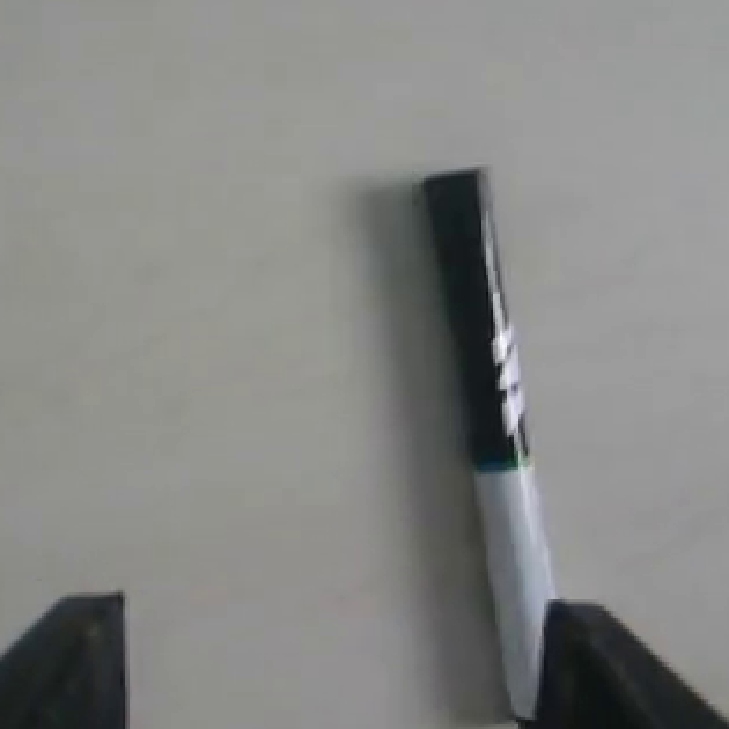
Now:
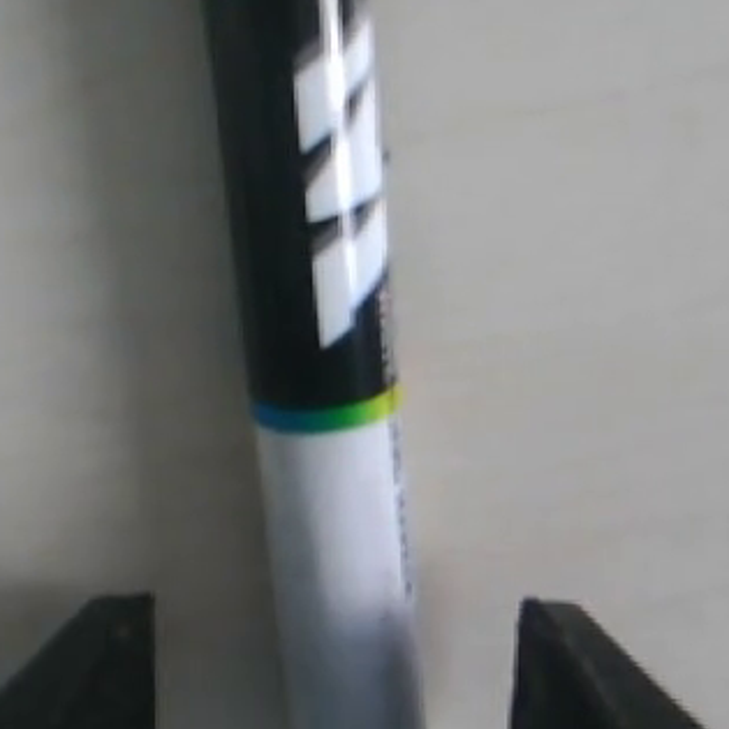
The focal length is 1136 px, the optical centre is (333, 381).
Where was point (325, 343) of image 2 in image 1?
[507, 435]
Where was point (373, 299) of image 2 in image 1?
[522, 420]
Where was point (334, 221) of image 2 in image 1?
[505, 390]
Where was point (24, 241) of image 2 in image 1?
[375, 414]
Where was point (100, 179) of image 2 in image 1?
[404, 388]
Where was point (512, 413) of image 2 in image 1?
[567, 473]
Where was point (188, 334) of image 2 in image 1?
[438, 448]
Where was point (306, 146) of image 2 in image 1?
[495, 364]
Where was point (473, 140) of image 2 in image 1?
[541, 364]
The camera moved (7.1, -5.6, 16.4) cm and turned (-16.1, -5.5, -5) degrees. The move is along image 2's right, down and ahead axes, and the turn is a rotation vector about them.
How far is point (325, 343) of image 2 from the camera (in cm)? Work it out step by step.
Same point in image 1: (507, 435)
Lens distortion: small
Corrected for the turn = (507, 435) rotated by (16.1, 5.5, 5) degrees = (636, 130)
Disparity in x = 636 − 325 = 311 px
Pixels from centre = 636 − 333 = 303 px
Depth = (focal length × move right − pixels from centre × move ahead) ÷ disparity = (1136 × 7.1 − 303 × 16.4) ÷ 311 = (8065.6 − 4969.2) ÷ 311 = 3096.4 ÷ 311 = 10.0 cm
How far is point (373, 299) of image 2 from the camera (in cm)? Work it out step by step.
Same point in image 1: (522, 420)
Lens distortion: small
Corrected for the turn = (522, 420) rotated by (16.1, 5.5, 5) degrees = (654, 115)
Disparity in x = 654 − 373 = 281 px
Pixels from centre = 654 − 333 = 321 px
Depth = (focal length × move right − pixels from centre × move ahead) ÷ disparity = (1136 × 7.1 − 321 × 16.4) ÷ 281 = (8065.6 − 5264.4) ÷ 281 = 2801.2 ÷ 281 = 10.0 cm
